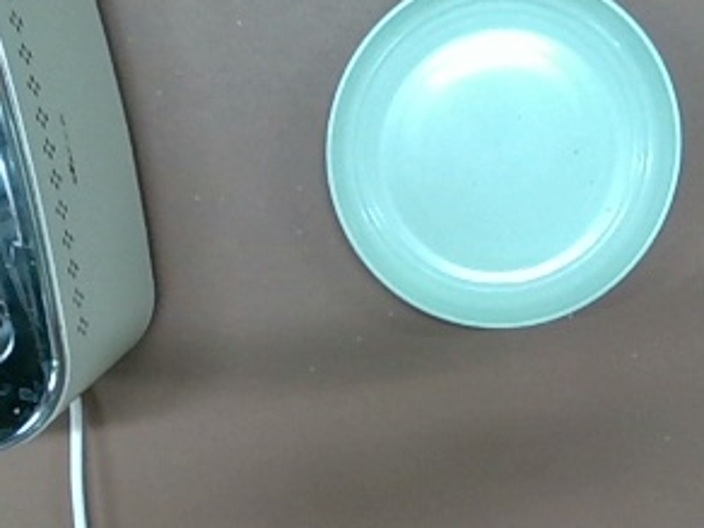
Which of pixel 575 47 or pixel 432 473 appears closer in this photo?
pixel 575 47

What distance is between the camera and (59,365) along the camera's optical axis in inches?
15.83

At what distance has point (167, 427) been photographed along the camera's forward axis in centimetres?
58.8

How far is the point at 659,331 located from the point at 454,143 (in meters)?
0.171

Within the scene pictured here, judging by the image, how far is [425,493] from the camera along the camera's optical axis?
58.8 cm

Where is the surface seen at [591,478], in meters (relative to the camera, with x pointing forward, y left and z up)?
(0.582, -0.154, -0.137)

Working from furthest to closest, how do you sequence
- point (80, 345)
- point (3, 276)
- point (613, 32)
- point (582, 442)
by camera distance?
point (582, 442) → point (613, 32) → point (80, 345) → point (3, 276)

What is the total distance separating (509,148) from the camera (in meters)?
0.547

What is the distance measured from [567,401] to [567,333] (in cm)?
4.3

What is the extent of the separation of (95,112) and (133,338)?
0.418 feet

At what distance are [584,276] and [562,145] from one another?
0.076m

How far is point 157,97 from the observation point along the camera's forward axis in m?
0.557

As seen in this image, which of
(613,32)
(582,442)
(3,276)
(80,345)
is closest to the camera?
(3,276)

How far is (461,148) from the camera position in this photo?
548mm

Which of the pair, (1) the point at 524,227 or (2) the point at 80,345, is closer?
(2) the point at 80,345

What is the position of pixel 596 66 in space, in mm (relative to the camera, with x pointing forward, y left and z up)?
(534, -138, 110)

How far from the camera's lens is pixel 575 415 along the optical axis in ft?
1.892

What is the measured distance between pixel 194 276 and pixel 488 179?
0.185 meters

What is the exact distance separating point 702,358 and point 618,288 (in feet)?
0.232

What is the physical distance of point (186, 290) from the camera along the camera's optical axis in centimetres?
57.4

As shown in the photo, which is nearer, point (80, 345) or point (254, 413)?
point (80, 345)

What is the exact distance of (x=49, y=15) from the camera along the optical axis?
0.452 meters

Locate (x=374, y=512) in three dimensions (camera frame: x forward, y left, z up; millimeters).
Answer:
(591, -15, -161)
